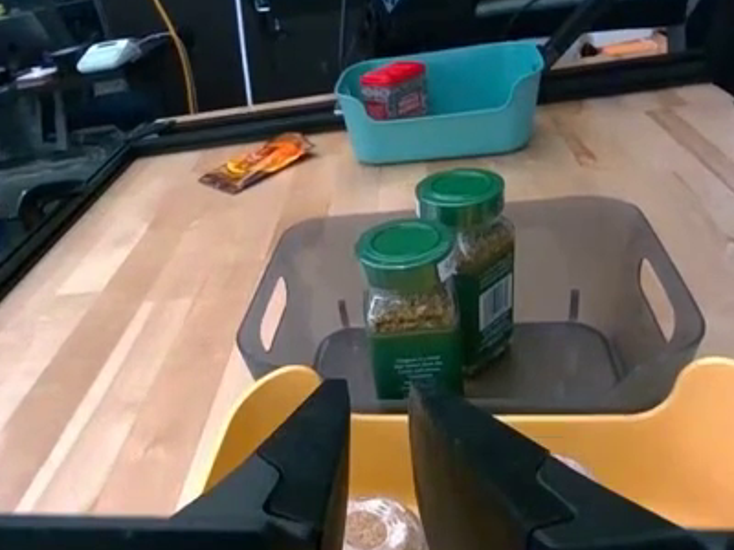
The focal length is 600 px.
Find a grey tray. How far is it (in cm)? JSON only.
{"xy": [632, 283], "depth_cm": 31.6}
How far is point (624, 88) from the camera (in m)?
0.704
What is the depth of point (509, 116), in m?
0.577
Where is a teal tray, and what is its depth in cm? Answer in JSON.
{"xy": [467, 96], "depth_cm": 69.0}
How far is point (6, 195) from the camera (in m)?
3.245
